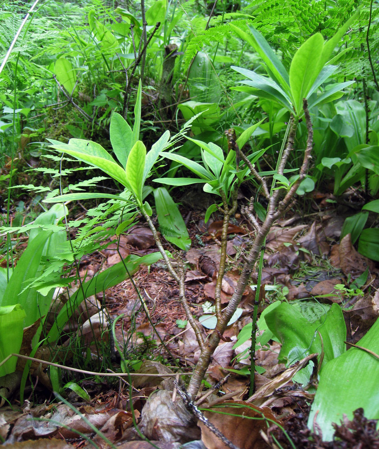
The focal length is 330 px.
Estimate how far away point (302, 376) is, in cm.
24.5
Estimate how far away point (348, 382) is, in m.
0.195
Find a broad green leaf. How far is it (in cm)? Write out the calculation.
Position in the image: (100, 286)
Opposite edges: (47, 335), (159, 252)
Apparent size = √((159 − 47)² + (335 − 252)²) = 139 px
True size ≈ 12.8 cm
Depth = focal length × true size ÷ apparent size = 330 × 12.8 ÷ 139 = 30.4 cm
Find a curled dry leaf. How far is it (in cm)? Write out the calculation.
Position in the image: (279, 380)
Opposite edges: (248, 401), (317, 354)
Apparent size = √((317 − 248)² + (401 − 354)²) = 83 px
True size ≈ 5.9 cm
Depth = focal length × true size ÷ apparent size = 330 × 5.9 ÷ 83 = 23.5 cm
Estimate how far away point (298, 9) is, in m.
0.268
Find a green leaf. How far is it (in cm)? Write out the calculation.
Position in the image: (84, 197)
Opposite edges: (43, 200), (132, 202)
Apparent size = √((132 − 43)² + (202 − 200)²) = 89 px
True size ≈ 6.1 cm
Depth = focal length × true size ÷ apparent size = 330 × 6.1 ÷ 89 = 22.6 cm
